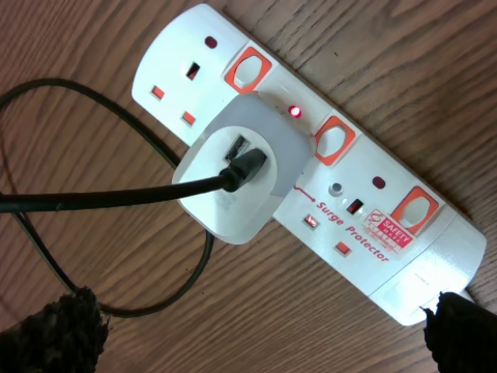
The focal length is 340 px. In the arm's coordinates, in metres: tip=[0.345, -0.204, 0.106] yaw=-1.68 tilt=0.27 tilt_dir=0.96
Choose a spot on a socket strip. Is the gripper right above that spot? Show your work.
Socket strip: pixel (362, 211)
Where the gripper would land: (313, 203)
Error right in the image ≈ 0.025 m
Error up in the image ≈ -0.002 m
Image right, in the arm's axes = (cos(yaw), sin(yaw)) = (cos(-1.68), sin(-1.68)) = (-0.109, -0.994)
Image up, in the arm's axes = (-sin(yaw), cos(yaw)) = (0.994, -0.109)
Move = error right × image right + error up × image up = 0.025 × (-0.109, -0.994) + (-0.002) × (0.994, -0.109) = (-0.005, -0.025) m
Goal = tip + move = (0.345, -0.204) + (-0.005, -0.025) = (0.340, -0.229) m
Length of the move = √((-0.005)² + (-0.025)²) = 0.025 m
Lined up (within 0.02 m)? 0.025 ≥ 0.02, so no
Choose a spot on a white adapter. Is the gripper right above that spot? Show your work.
White adapter: pixel (247, 127)
Where the gripper would land: (313, 203)
Error right in the image ≈ -0.025 m
Error up in the image ≈ 0.043 m
Image right, in the arm's axes = (cos(yaw), sin(yaw)) = (cos(-1.68), sin(-1.68)) = (-0.109, -0.994)
Image up, in the arm's axes = (-sin(yaw), cos(yaw)) = (0.994, -0.109)
Move = error right × image right + error up × image up = -0.025 × (-0.109, -0.994) + 0.043 × (0.994, -0.109) = (0.045, 0.020) m
Goal = tip + move = (0.345, -0.204) + (0.045, 0.020) = (0.390, -0.184) m
Length of the move = √(0.045² + 0.020²) = 0.049 m
Lined up (within 0.02 m)? 0.049 ≥ 0.02, so no
